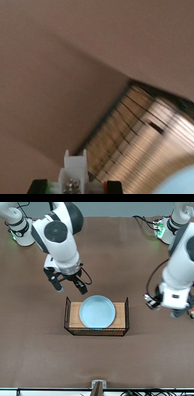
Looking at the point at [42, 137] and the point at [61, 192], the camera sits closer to the point at [61, 192].
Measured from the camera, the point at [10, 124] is 0.50 metres away.
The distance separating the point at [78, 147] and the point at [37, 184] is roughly 0.36 metres.
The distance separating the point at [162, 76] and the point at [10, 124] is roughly 0.25 metres.
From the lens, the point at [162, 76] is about 0.51 metres away.
